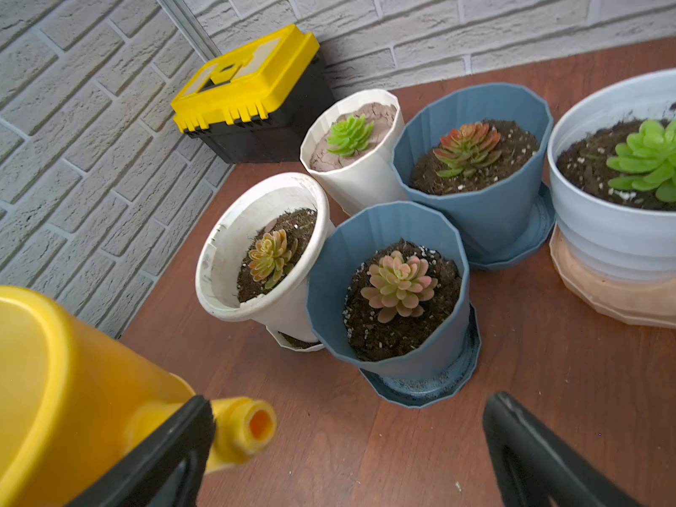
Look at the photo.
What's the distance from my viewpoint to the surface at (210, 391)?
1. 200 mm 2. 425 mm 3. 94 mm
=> 2
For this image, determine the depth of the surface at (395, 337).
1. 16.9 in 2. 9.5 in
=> 2
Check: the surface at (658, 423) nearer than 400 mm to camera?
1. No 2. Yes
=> 2
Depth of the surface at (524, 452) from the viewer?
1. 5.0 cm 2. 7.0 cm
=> 2
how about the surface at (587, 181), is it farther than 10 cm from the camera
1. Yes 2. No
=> 1
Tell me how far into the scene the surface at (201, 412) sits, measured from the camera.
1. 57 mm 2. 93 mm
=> 2
